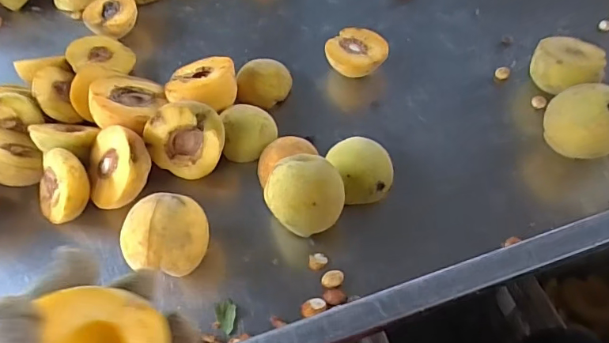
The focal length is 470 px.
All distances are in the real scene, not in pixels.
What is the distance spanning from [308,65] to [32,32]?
0.379m

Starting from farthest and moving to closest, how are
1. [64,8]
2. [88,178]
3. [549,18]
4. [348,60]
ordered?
1. [64,8]
2. [549,18]
3. [348,60]
4. [88,178]

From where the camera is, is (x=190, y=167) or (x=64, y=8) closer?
(x=190, y=167)

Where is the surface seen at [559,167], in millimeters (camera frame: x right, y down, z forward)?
(242, -4, 443)

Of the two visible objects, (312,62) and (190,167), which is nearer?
(190,167)

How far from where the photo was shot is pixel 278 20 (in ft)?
1.973

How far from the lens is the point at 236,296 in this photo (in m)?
0.379

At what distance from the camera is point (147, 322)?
0.231m

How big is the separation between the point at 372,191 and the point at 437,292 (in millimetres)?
118

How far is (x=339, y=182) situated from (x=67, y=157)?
234 mm

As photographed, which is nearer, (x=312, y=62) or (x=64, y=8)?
(x=312, y=62)

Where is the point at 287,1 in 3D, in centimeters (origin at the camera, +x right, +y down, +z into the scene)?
(-2.3, -22.7, 62.5)

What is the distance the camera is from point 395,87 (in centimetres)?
51.2

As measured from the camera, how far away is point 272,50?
1.828 ft

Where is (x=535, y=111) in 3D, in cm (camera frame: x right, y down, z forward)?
(23.4, -6.1, 47.3)

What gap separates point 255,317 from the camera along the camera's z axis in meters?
0.368

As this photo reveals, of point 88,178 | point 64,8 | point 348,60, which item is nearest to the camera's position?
point 88,178

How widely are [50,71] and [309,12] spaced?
31.3 cm

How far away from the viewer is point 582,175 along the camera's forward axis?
17.06 inches

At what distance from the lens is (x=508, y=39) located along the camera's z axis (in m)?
0.544

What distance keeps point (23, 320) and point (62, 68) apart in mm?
387

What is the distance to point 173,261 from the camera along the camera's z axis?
350mm

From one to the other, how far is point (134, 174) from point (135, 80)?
0.125m
